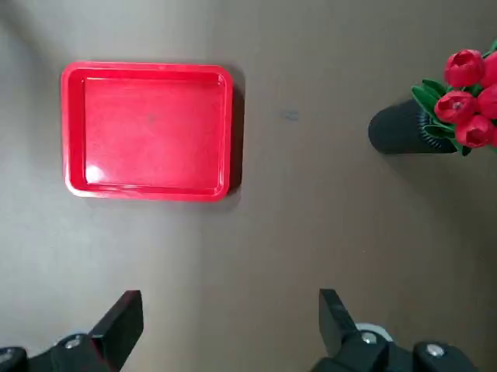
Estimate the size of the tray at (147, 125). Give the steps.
Physical span ≈ 33.2 cm
Edge pixels: (62, 127), (230, 134)
Span in pixels = sqrt((230 - 62)^2 + (134 - 127)^2) = 168 px
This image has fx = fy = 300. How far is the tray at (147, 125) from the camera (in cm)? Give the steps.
Distance = focal length * physical span / span in pixels = 300 * 33.2 / 168 = 59.3 cm
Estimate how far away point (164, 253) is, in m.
0.64
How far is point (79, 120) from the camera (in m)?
0.60
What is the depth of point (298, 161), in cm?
61.7
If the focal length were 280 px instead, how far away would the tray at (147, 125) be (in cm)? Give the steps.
Distance = focal length * physical span / span in pixels = 280 * 33.2 / 168 = 55.3 cm
